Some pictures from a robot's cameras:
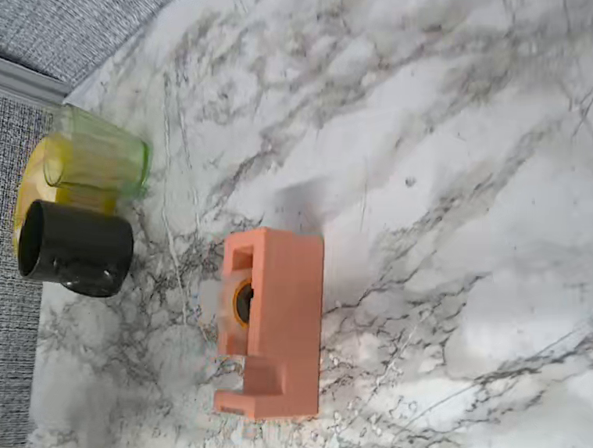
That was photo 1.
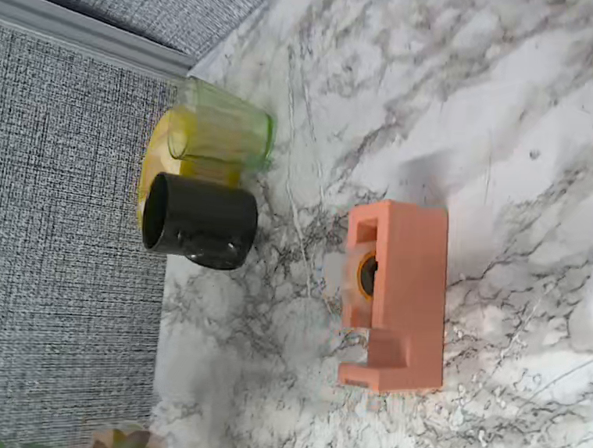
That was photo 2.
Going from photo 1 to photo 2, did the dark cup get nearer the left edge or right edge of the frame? Right edge.
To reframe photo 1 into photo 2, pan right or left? Left.
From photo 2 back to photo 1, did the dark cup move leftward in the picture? Yes.
